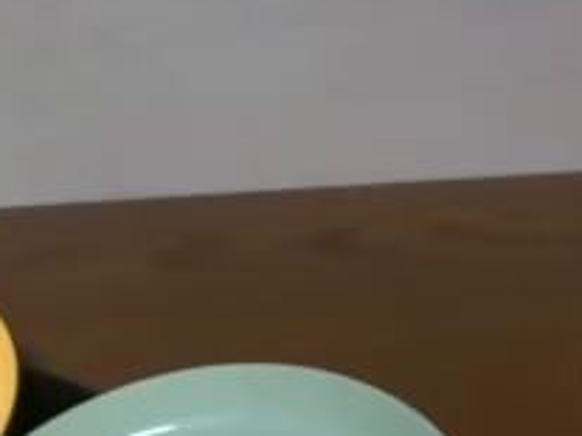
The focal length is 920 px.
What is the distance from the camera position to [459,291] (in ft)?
1.630

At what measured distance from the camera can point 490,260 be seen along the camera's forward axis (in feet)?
1.734

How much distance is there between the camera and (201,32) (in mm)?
553

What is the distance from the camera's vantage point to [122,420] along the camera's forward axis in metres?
0.329

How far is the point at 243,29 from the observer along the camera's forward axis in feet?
1.827

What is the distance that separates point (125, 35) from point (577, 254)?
0.280 meters

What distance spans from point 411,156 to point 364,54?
0.240 ft

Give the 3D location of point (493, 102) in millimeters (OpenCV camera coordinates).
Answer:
(117, -67, 598)

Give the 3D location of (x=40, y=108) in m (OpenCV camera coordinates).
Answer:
(-0.154, -0.068, 0.555)

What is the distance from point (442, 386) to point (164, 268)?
0.581 ft

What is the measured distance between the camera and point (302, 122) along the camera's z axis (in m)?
0.584

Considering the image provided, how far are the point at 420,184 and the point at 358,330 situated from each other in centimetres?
18.2

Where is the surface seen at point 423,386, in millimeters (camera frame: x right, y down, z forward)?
(57, 75, 420)

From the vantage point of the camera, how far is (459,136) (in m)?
0.603

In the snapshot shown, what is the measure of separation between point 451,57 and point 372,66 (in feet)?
0.149

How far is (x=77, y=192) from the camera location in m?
0.581

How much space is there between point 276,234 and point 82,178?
13.0 cm

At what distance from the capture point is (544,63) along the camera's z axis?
594 mm
